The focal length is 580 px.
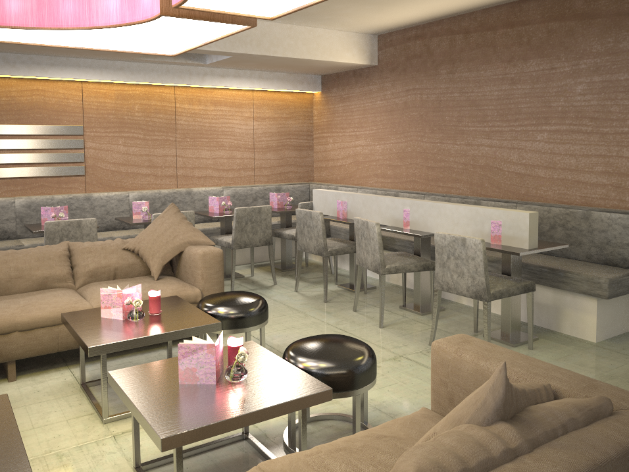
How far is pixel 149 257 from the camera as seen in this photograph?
13.3 feet

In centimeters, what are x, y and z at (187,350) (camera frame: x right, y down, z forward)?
(-48, 43, 227)

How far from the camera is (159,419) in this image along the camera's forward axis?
2011 mm

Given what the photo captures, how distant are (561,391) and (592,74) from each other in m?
3.27

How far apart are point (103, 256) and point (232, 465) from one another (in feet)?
6.70

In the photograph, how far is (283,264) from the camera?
20.6 ft

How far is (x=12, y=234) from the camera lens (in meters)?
5.48

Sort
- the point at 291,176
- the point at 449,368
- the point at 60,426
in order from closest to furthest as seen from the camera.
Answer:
the point at 449,368, the point at 60,426, the point at 291,176

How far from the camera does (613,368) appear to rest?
348 cm

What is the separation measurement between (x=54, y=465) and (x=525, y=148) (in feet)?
13.0

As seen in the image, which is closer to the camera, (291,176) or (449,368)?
(449,368)

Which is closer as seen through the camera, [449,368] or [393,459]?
[393,459]

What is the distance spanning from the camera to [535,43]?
4.55 meters

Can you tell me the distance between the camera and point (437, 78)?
548 centimetres

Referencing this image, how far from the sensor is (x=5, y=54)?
17.1 ft

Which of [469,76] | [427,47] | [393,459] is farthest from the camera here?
[427,47]

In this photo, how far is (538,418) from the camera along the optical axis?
4.81 feet

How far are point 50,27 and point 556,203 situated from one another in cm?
365

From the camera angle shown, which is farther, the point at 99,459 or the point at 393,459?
the point at 99,459

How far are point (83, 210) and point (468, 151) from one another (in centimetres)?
377

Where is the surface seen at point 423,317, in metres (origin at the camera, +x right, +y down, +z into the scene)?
(0.83, 0.62, 4.50)

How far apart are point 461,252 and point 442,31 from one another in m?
2.73

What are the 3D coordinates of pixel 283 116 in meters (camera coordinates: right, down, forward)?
(-0.38, -1.48, 7.10)
